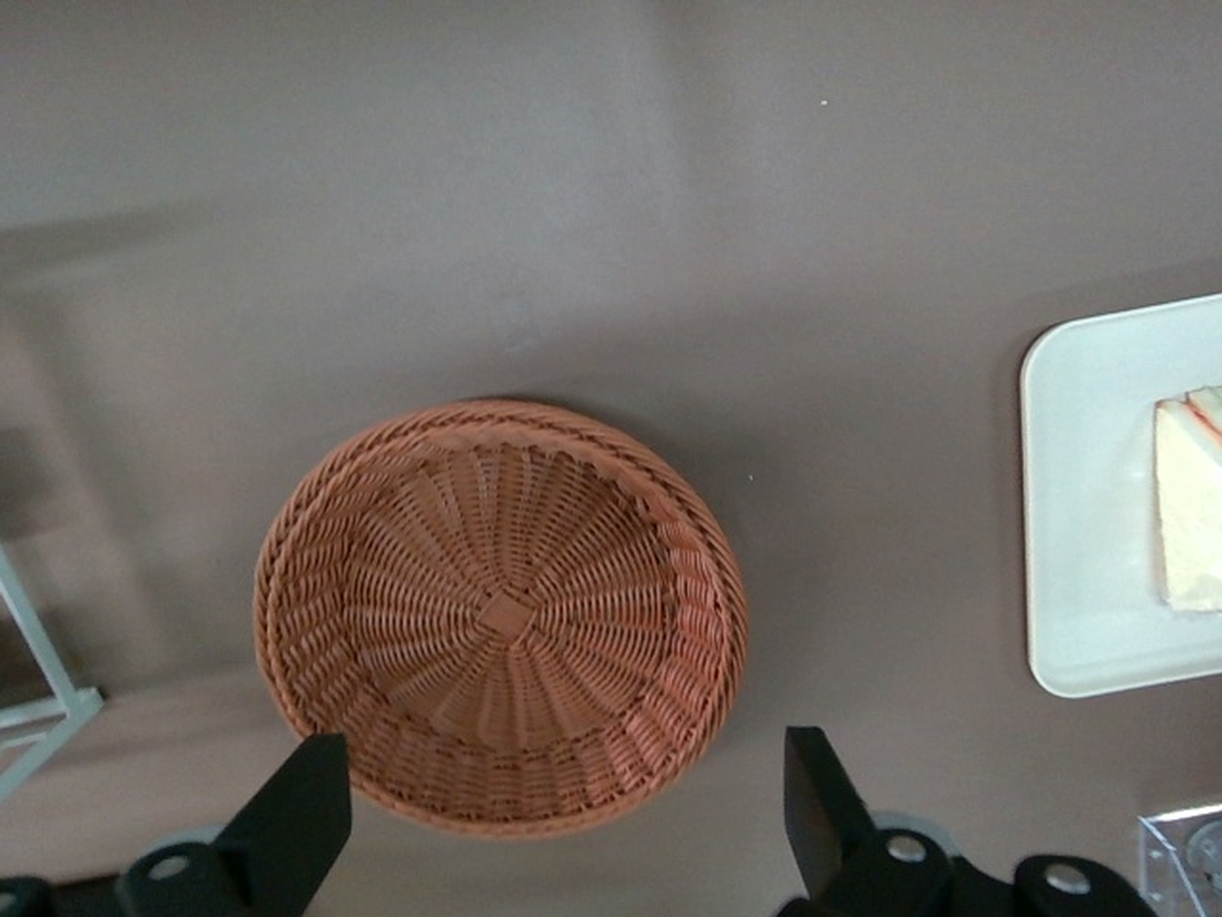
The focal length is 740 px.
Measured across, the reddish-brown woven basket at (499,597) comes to 29.2cm.
